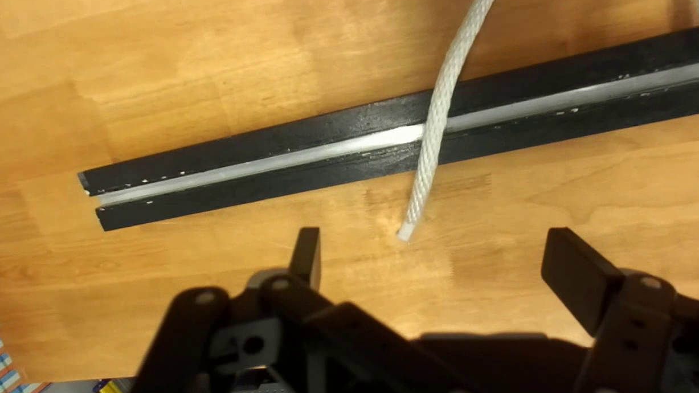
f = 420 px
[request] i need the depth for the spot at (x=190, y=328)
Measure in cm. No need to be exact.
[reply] About 10cm
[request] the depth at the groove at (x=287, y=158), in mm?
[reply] About 400mm
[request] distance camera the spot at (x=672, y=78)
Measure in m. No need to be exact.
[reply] About 0.33m
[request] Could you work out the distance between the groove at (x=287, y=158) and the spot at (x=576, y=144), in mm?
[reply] About 281mm
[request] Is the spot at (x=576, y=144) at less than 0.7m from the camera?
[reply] Yes
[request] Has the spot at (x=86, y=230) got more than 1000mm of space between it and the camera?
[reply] No
